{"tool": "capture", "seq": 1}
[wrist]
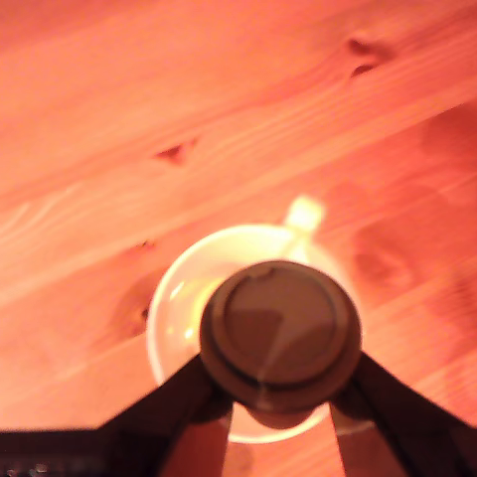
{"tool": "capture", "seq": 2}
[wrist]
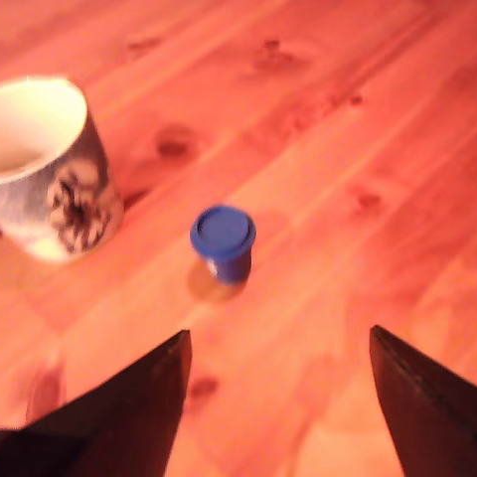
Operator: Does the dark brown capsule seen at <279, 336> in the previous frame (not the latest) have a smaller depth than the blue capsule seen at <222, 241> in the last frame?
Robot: yes
